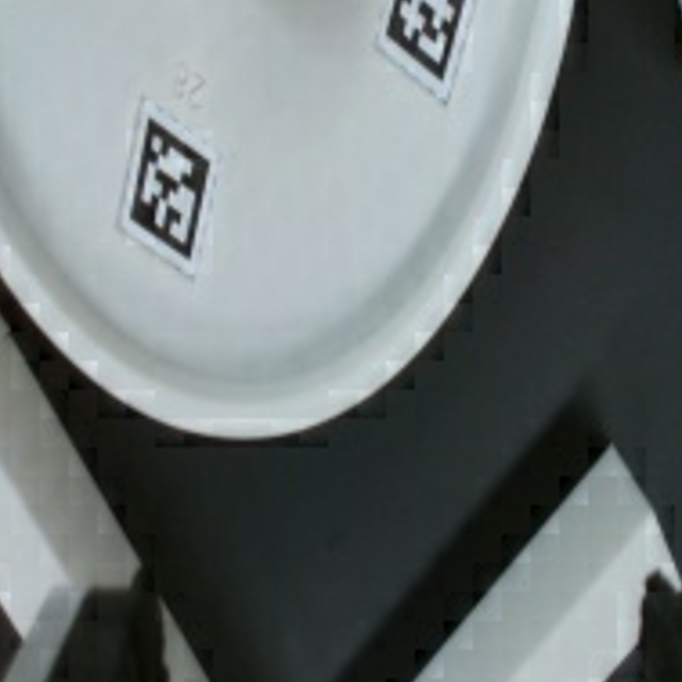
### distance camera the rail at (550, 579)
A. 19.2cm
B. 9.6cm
A. 19.2cm

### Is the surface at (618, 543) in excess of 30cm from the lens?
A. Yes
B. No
B. No

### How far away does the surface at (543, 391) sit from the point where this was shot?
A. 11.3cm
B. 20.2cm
B. 20.2cm

